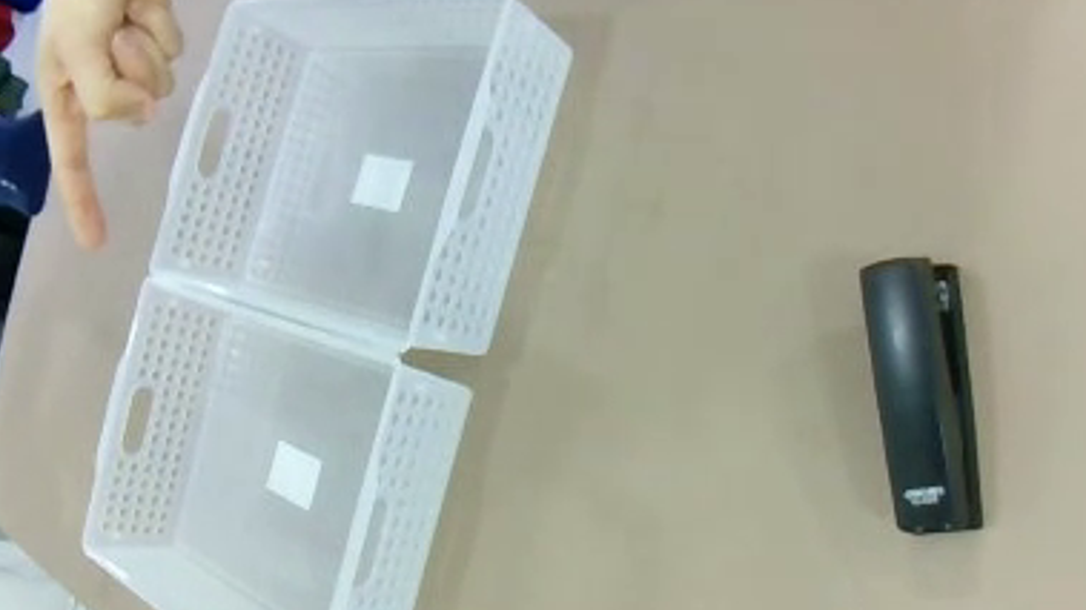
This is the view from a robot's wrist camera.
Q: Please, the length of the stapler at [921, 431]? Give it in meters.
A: 0.113 meters
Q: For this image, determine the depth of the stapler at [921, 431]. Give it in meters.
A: 0.405 meters
